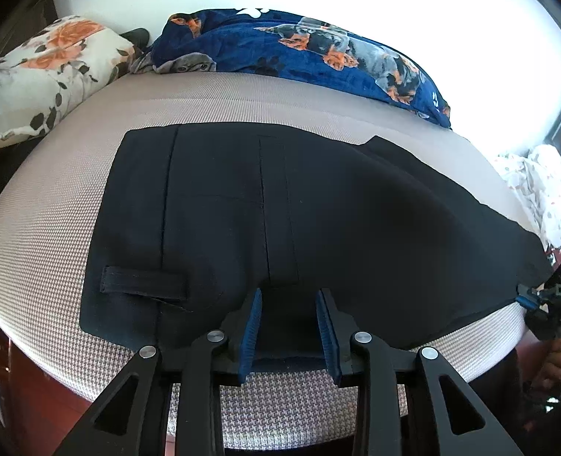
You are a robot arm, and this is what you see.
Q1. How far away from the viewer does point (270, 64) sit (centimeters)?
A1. approx. 39.1 cm

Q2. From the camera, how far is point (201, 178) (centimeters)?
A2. approx. 13.6 cm

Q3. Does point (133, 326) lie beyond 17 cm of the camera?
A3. no

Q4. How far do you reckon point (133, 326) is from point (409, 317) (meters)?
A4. approx. 0.165 m

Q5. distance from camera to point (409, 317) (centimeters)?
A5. approx. 12.6 cm

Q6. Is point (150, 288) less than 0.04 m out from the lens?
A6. no

